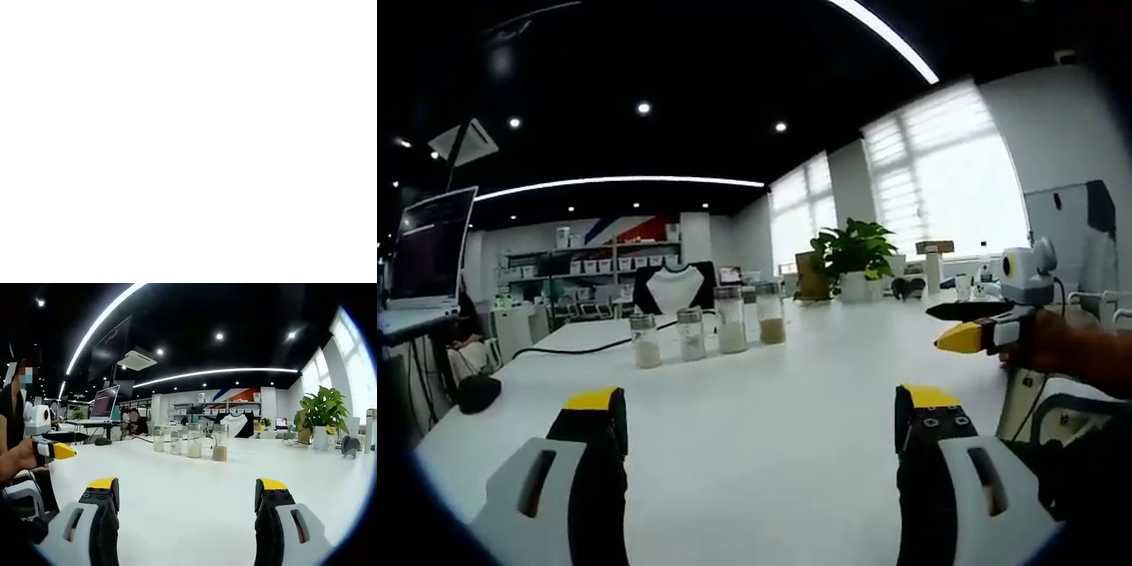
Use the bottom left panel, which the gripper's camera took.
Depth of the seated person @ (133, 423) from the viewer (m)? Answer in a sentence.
In camera coordinates, the seated person @ (133, 423) has a depth of 2.333 m.
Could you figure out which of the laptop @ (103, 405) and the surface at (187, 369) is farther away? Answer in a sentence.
Between the surface at (187, 369) and the laptop @ (103, 405), the one that lies farther from the camera is the surface at (187, 369).
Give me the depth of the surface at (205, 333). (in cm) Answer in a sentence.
The z-distance from the camera to the surface at (205, 333) is 226.3 cm.
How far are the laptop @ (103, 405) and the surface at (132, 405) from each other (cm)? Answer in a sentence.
The laptop @ (103, 405) and the surface at (132, 405) are 557.3 cm apart.
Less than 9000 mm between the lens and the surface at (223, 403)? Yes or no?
yes
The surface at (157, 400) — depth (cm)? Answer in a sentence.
The distance from the camera to the surface at (157, 400) is 574.8 cm.
